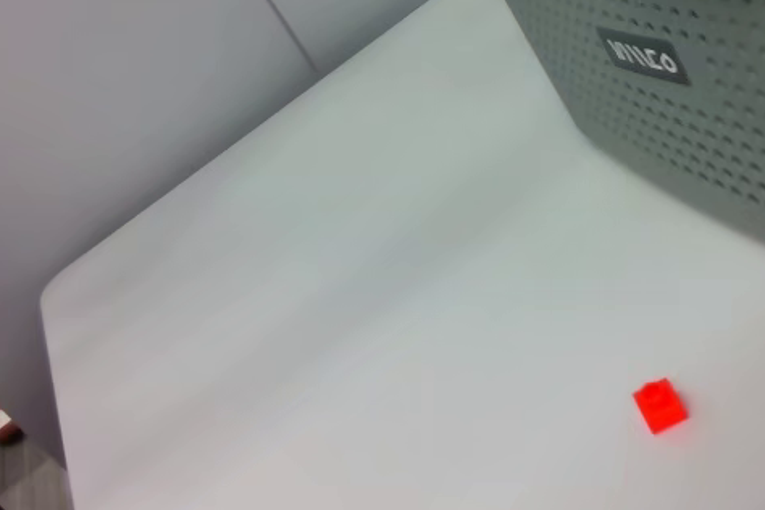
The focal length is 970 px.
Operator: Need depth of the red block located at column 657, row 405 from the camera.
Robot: about 38.9 cm
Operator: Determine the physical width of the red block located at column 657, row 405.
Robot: about 1.7 cm
